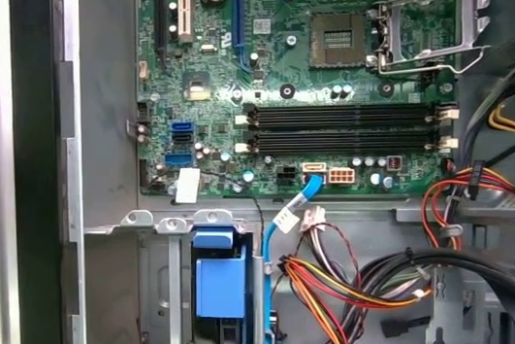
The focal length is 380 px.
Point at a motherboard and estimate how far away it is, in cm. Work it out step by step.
Location: (267, 90)
Edge pixels: (138, 93), (455, 93)
Size in the image = 455 - 138 = 317 px
Actual size ≈ 24.5 cm
Distance = focal length * actual size / size in the image = 380 * 24.5 / 317 = 29.4 cm
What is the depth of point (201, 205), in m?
0.314
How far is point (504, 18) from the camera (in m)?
0.242
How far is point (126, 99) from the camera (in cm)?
29.2
